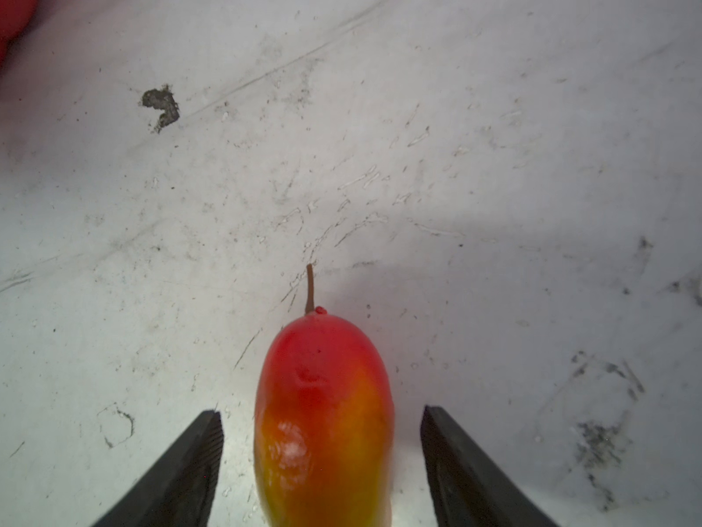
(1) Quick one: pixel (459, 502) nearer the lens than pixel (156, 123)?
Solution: Yes
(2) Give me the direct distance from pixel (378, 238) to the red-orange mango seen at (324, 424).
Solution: 0.08 metres
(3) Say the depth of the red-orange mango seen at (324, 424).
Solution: 0.08 metres
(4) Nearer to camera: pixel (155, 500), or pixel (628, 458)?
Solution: Pixel (155, 500)
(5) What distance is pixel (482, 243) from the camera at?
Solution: 0.13 metres
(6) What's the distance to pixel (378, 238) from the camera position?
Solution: 0.14 metres
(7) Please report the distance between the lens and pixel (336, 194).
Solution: 0.14 metres
